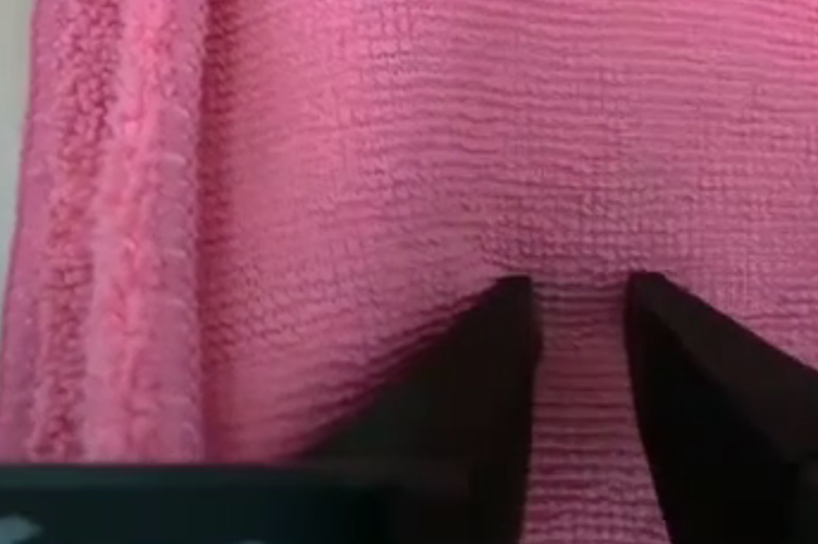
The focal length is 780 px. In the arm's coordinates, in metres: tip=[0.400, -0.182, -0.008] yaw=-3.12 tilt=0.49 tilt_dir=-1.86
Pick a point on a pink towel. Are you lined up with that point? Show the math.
Pink towel: pixel (544, 8)
Going straight down, the gripper lands at: (572, 309)
Error right in the picture ~ -0.006 m
Error up in the picture ~ 0.040 m
Picture right, in the arm's axes = (cos(yaw), sin(yaw)) = (cos(-3.12), sin(-3.12)) = (-1.000, -0.022)
Picture up, in the arm's axes = (-sin(yaw), cos(yaw)) = (0.022, -1.000)
Move = error right * picture right + error up * picture up = -0.006 * (-1.000, -0.022) + 0.040 * (0.022, -1.000) = (0.007, -0.040) m
New position = tip + move = (0.400, -0.182) + (0.007, -0.040) = (0.407, -0.222) m
Length of the move = sqrt(0.007**2 + (-0.040)**2) = 0.041 m
Lined up (within 0.02 m)? 0.041 >= 0.02, so no
